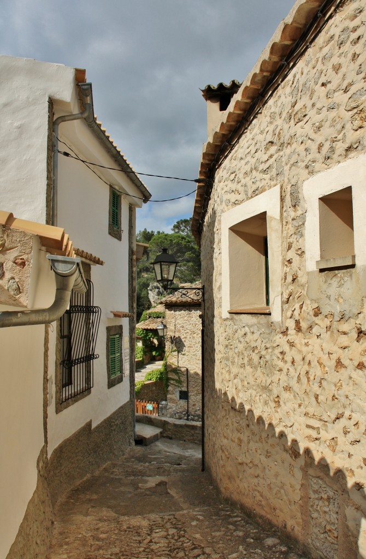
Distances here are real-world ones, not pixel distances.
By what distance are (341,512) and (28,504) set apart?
2476 mm

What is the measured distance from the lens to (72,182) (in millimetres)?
6387

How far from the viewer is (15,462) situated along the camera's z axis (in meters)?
2.81

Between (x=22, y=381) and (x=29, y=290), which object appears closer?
(x=29, y=290)

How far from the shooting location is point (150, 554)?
3672 millimetres

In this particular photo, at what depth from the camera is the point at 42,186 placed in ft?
16.3

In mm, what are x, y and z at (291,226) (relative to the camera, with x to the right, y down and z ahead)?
(972, -477, 3453)

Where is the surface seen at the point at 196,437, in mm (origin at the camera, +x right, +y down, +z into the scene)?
(401, 4735, 11539)

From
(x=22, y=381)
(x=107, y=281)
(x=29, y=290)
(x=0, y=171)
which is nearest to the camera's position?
(x=29, y=290)

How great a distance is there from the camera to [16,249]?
209 cm

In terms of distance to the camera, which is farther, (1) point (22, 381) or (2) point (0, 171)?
(2) point (0, 171)

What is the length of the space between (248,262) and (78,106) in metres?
3.44

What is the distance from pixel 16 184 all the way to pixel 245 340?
3.44m

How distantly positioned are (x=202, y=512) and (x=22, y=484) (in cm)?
248

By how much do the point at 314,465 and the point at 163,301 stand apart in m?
13.0

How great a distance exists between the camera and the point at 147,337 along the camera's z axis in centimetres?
2475

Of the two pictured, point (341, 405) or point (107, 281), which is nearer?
point (341, 405)

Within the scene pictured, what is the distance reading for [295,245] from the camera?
339cm

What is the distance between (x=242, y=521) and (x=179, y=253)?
40.6 metres

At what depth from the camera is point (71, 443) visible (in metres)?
5.89

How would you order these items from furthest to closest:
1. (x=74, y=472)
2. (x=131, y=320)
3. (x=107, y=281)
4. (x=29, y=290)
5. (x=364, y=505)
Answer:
1. (x=131, y=320)
2. (x=107, y=281)
3. (x=74, y=472)
4. (x=364, y=505)
5. (x=29, y=290)

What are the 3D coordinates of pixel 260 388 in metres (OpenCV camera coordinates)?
(0.80, 1.13, 4.00)

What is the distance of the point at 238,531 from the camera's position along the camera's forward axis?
12.9 feet
